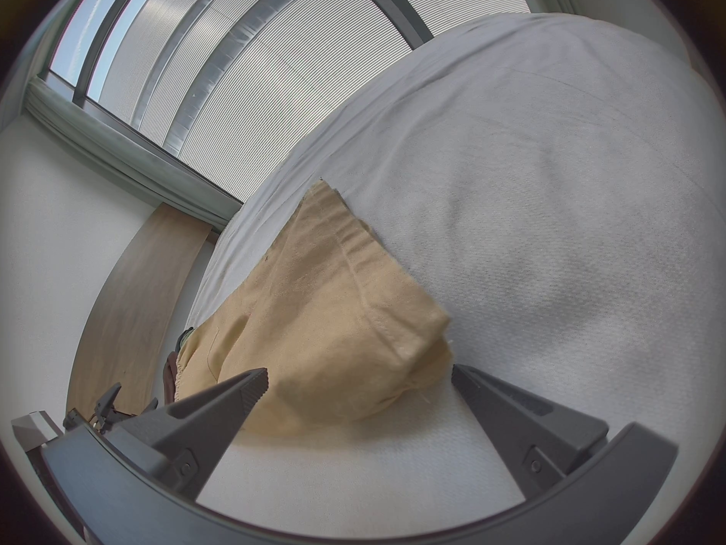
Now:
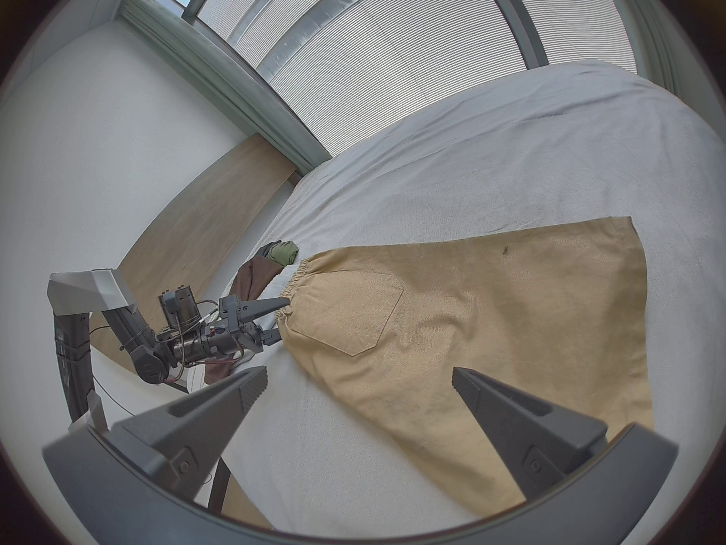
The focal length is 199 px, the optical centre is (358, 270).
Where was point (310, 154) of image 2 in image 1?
[220, 209]
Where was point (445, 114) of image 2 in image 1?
[328, 127]
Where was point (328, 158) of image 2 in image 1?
[240, 207]
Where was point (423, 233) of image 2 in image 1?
hidden
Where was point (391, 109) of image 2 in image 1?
[286, 138]
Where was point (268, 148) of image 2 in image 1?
[178, 214]
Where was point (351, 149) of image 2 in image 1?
[256, 192]
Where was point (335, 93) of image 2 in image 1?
[226, 139]
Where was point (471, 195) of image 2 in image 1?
hidden
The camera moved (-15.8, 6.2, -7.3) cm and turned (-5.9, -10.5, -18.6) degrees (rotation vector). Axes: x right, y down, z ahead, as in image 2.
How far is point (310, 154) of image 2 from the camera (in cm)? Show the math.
In image 1: (220, 209)
Lens distortion: too large to triangulate
Estimated depth ≈ 119.8 cm
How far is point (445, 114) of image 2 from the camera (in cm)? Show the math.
In image 1: (328, 127)
Lens distortion: too large to triangulate
Estimated depth ≈ 57.1 cm
